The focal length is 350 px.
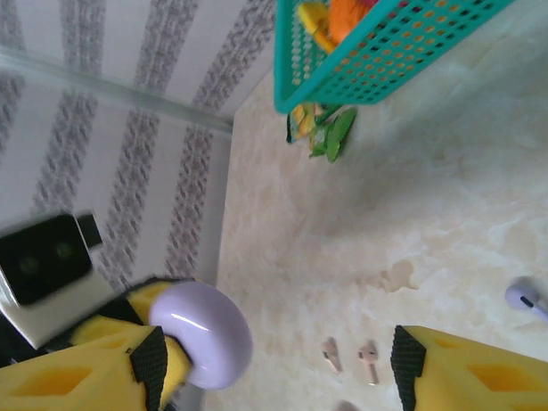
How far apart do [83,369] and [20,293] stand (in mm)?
138

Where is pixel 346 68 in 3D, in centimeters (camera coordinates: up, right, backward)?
(11.8, 6.2, -30.0)

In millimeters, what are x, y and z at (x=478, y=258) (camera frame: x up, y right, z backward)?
(-38, 146, -246)

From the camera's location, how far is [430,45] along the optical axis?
0.952ft

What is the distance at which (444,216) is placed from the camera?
0.28 meters

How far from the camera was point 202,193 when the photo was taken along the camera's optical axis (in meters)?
0.85

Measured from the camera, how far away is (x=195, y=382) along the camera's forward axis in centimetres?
14.6

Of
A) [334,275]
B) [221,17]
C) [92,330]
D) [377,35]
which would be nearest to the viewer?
[92,330]

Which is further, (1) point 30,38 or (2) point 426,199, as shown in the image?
(1) point 30,38

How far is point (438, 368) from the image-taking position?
69 mm

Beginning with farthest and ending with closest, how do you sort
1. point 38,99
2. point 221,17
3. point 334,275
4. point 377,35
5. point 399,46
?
point 38,99
point 221,17
point 334,275
point 399,46
point 377,35

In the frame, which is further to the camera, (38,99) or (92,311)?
(38,99)

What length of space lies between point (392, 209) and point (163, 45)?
558mm

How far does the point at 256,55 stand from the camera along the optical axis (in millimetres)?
674

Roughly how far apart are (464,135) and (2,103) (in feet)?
2.69

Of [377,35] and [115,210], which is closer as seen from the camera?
[377,35]

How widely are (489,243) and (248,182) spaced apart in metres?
0.51

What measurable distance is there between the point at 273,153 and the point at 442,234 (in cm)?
37.8

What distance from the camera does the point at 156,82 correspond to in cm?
78.0

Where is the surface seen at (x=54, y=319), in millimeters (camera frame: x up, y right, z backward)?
(-59, -113, -180)

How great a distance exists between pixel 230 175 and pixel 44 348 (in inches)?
25.90

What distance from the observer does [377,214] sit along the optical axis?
1.145 ft

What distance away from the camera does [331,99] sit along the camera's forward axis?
0.35m
